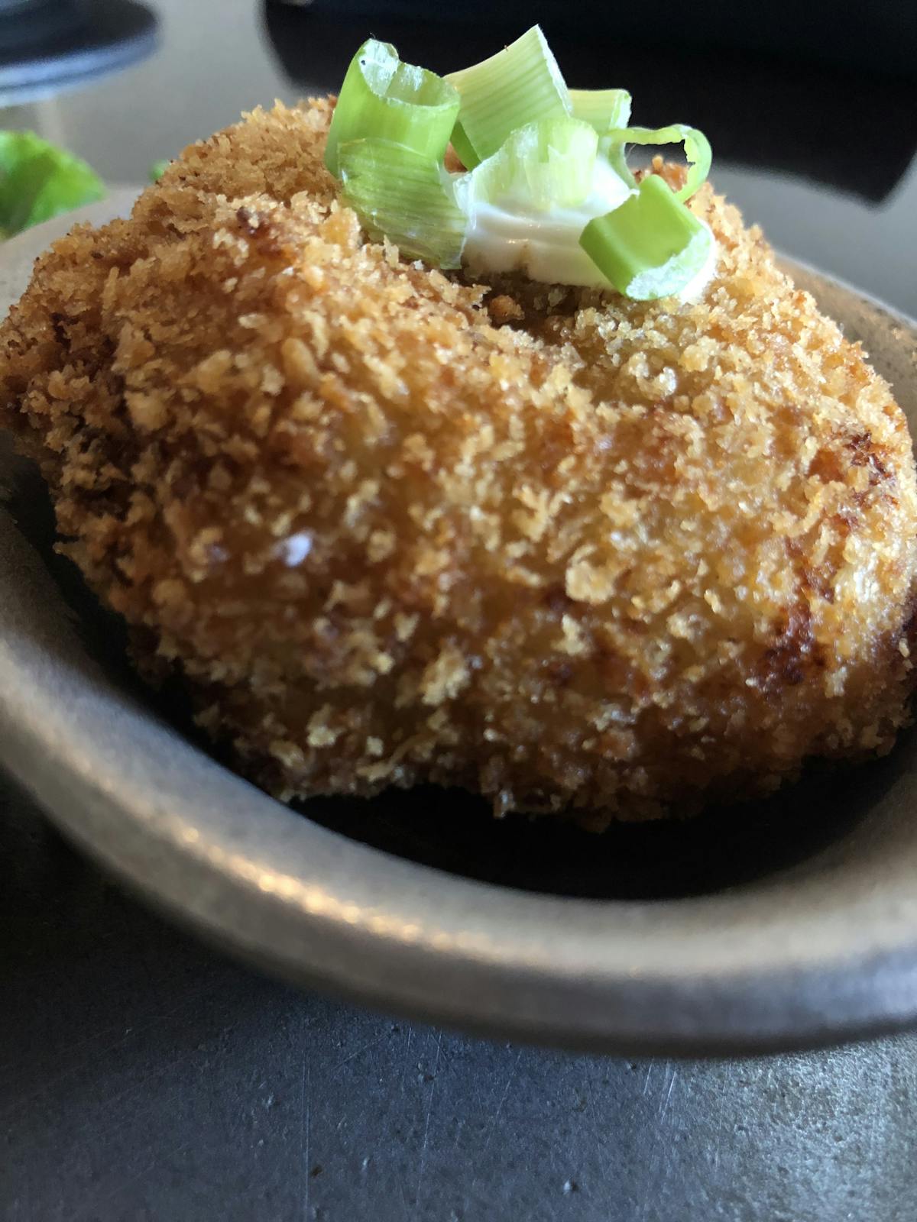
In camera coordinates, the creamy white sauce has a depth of 0.12 m.
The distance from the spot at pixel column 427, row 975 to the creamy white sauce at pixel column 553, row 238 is 0.06 m.
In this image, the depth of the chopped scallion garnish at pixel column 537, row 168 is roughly 0.12 m.
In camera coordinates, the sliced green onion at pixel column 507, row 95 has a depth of 0.13 m.
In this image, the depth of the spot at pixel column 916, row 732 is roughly 0.12 m.
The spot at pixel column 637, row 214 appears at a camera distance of 0.12 m.
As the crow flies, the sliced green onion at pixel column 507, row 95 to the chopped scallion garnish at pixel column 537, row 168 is 0.01 m.
